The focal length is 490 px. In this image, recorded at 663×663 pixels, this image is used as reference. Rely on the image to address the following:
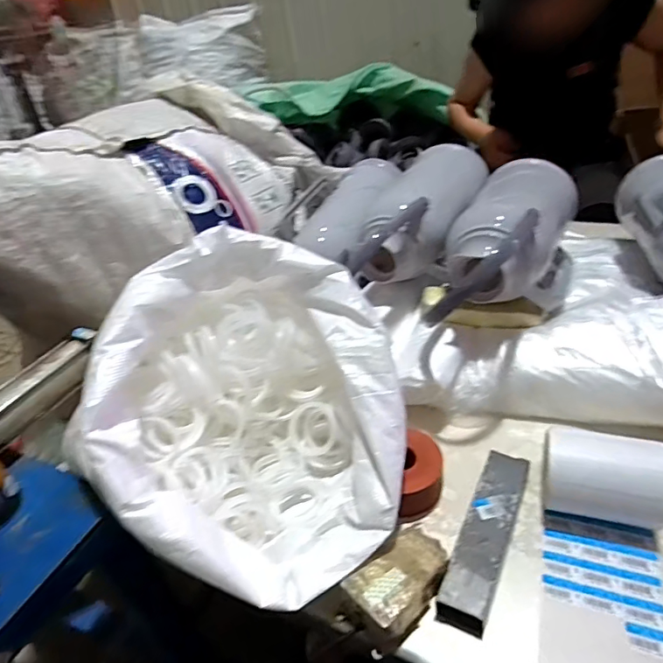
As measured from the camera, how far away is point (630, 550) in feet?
1.659

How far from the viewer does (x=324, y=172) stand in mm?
1035

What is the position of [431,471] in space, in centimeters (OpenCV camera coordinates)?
(11.7, 16.4, 57.0)

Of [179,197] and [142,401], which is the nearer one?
[142,401]

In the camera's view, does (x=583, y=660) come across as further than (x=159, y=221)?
No

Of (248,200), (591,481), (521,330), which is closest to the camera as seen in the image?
(591,481)

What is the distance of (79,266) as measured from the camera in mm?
715

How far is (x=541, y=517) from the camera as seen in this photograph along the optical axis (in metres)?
0.546

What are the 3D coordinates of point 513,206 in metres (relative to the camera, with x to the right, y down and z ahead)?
(0.267, -0.183, 0.714)

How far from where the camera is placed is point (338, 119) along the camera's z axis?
2.104 meters

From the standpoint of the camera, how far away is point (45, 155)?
68.4 cm

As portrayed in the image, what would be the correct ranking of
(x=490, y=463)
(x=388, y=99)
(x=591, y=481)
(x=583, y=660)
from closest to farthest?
(x=583, y=660)
(x=591, y=481)
(x=490, y=463)
(x=388, y=99)

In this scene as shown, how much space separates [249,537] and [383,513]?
14.5 cm

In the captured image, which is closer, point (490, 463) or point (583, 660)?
point (583, 660)

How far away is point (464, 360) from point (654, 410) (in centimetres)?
23.1

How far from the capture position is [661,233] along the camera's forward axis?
2.211 feet

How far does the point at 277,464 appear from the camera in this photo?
590mm

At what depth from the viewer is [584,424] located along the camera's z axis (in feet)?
2.090

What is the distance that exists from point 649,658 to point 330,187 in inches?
32.73

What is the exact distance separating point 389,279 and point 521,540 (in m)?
0.408

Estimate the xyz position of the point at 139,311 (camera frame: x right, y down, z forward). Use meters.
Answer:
(-0.206, -0.021, 0.523)

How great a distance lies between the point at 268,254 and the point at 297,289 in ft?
0.196

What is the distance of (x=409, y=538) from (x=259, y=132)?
2.573 ft
